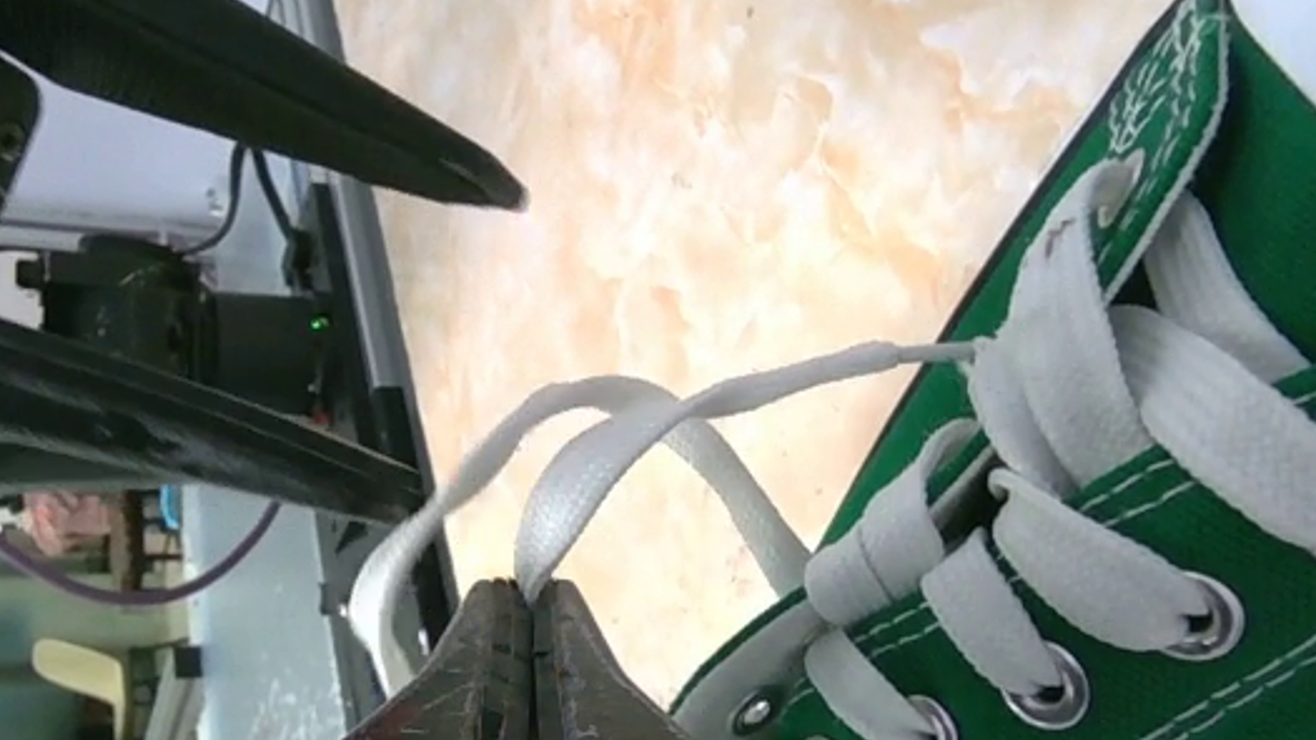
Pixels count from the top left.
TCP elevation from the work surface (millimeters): 91
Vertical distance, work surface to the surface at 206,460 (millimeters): 137
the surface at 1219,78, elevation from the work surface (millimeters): 41
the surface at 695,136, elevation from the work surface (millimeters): 0
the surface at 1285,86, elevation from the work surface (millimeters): 42
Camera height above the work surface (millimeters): 155
